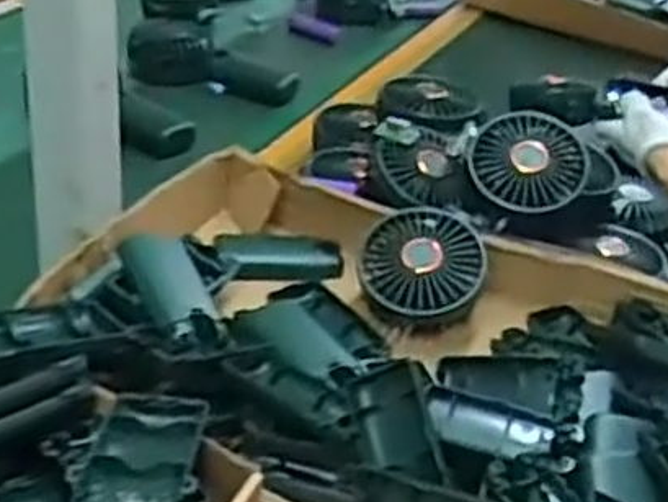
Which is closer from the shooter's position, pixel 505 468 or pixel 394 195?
pixel 505 468

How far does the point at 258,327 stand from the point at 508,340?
0.166 m

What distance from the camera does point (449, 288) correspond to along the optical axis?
0.699 meters

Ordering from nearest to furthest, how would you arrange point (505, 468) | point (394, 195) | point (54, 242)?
point (505, 468), point (54, 242), point (394, 195)

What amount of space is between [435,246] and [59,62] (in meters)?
0.267

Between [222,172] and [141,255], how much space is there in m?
0.166

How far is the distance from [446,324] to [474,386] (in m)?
0.084

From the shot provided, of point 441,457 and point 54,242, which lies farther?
point 54,242

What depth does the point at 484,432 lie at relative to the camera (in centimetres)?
59.9

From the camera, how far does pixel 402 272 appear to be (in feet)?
2.330

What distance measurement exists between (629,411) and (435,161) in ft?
0.865

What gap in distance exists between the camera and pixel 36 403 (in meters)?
0.500

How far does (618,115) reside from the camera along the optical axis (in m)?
0.990

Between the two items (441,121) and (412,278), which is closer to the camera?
(412,278)

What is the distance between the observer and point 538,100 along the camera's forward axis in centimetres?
102.6

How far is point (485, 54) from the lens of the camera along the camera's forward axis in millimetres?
1186

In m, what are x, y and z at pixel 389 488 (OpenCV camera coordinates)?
(0.029, 0.123, 0.548)

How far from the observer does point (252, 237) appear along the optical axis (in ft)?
2.596

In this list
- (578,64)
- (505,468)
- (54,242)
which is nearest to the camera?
(505,468)

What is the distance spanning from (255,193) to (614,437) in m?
0.337

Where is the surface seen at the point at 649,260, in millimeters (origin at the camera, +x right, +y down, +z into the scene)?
(238, 8, 776)

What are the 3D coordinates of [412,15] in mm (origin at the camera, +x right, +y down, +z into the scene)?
(96, -288, 1279)

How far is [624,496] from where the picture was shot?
1.837 feet
